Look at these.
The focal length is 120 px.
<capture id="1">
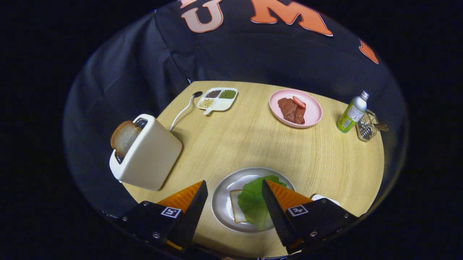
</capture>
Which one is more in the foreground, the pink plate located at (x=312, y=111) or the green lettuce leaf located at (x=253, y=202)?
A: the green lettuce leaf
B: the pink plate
A
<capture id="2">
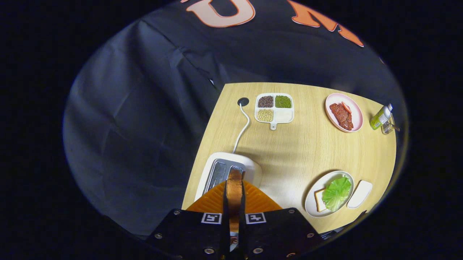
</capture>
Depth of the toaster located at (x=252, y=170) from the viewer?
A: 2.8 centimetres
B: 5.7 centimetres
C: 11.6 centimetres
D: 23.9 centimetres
D
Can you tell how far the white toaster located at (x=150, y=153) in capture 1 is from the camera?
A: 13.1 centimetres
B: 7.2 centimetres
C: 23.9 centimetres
C
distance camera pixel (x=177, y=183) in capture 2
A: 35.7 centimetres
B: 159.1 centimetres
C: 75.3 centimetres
C
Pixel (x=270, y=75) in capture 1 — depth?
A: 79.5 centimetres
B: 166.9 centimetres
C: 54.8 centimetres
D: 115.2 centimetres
C
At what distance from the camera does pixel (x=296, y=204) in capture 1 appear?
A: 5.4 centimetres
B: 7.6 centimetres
B
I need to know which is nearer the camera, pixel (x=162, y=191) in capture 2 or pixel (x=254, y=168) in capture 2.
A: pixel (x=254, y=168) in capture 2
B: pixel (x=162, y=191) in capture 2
A
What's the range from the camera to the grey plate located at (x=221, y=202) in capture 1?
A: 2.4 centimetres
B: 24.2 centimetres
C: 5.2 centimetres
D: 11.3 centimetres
B
